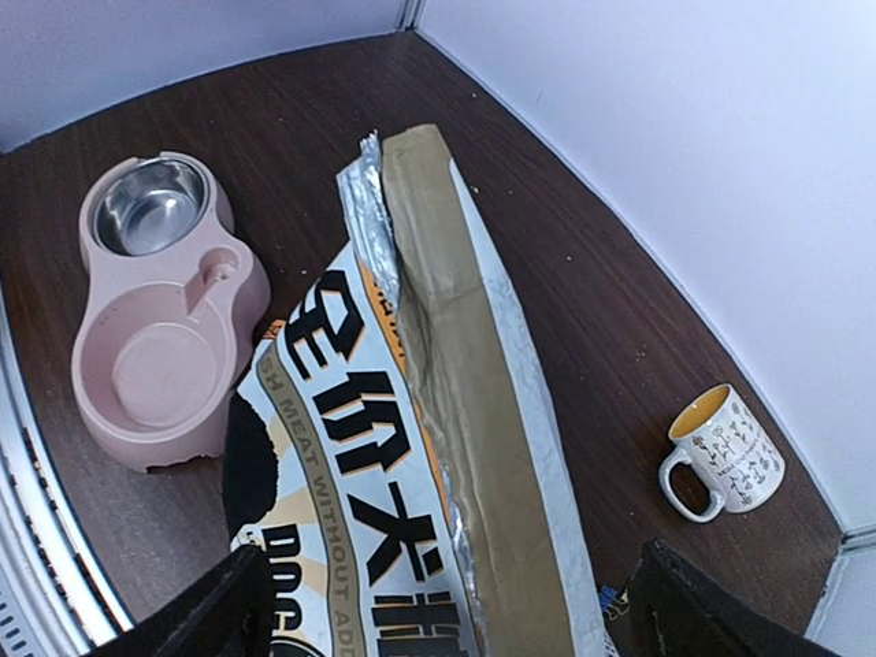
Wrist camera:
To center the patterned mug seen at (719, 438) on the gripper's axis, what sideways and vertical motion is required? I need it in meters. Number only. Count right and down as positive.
0.265, 0.171

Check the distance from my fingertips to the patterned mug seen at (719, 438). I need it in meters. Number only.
0.404

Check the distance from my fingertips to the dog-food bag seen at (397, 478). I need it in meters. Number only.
0.079

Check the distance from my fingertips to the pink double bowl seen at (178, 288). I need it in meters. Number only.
0.332

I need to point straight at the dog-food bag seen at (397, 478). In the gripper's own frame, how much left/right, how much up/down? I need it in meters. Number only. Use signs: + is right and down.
-0.020, 0.034

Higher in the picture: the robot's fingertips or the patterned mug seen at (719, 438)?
the patterned mug seen at (719, 438)

